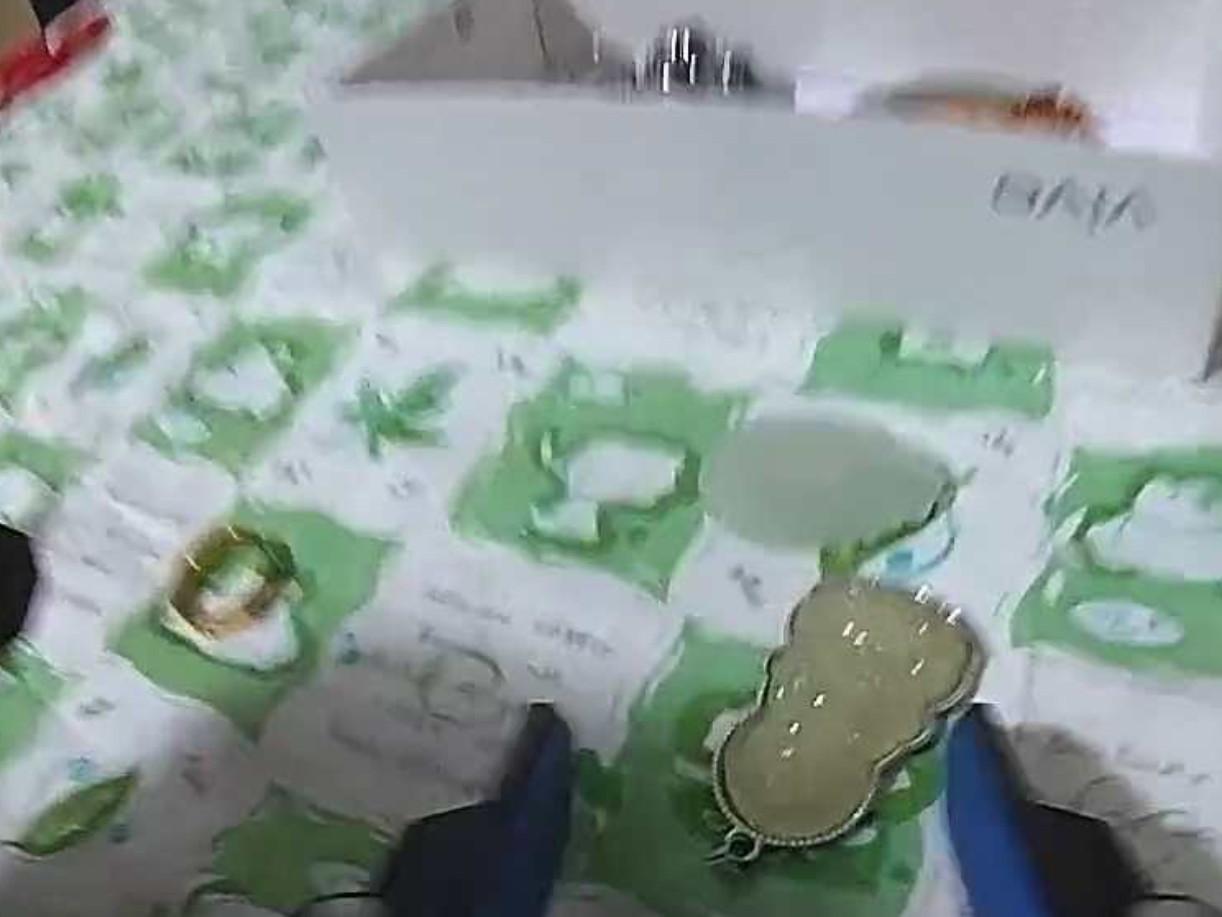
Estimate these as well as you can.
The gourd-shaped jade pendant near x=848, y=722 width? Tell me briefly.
2.3 centimetres wide.

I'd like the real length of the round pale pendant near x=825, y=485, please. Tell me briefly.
Roughly 4.0 centimetres at its longest.

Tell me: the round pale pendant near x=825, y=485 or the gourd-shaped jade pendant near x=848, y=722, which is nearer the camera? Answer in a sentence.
The gourd-shaped jade pendant is closer to the camera.

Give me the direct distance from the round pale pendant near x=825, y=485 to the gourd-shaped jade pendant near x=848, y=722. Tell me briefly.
Looks like 4.3 centimetres.

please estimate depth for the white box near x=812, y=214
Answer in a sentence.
The camera is 17.2 centimetres from the white box near x=812, y=214.

